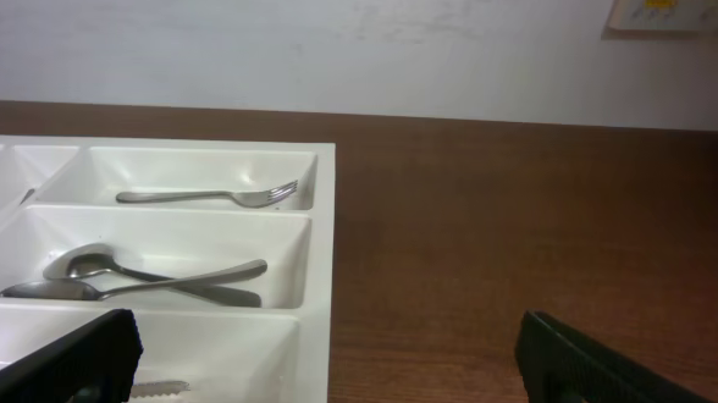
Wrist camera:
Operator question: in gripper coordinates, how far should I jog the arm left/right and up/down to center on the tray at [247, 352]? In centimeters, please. left 4.9 / down 13.0
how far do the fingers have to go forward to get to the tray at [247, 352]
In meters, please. 0.112
